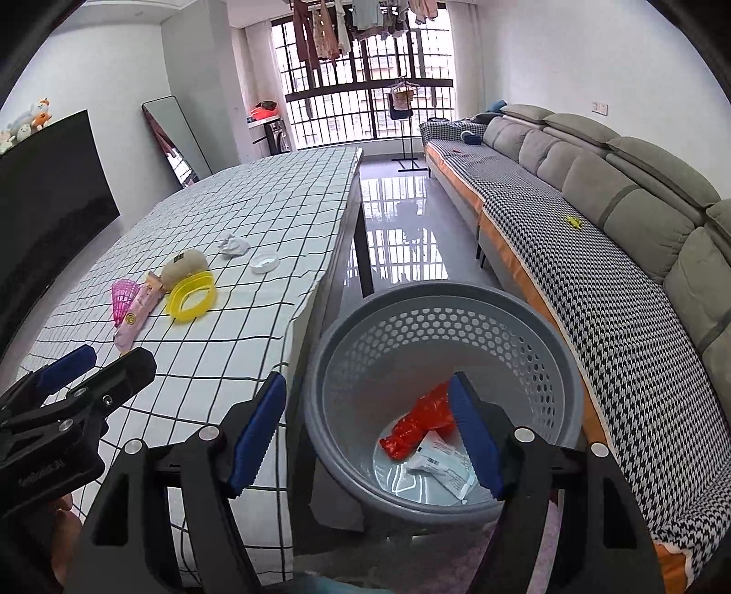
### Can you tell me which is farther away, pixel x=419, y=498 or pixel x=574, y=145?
Pixel x=574, y=145

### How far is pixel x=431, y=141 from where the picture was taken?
Around 2259 millimetres

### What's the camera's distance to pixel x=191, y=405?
Around 206 millimetres

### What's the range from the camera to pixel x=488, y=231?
Around 1128 millimetres

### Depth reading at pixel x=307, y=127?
Around 3277 millimetres

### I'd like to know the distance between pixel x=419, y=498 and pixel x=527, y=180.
Around 1693 millimetres

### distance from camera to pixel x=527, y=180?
Around 1342 millimetres

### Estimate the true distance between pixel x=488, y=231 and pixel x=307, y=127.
Around 3402 millimetres

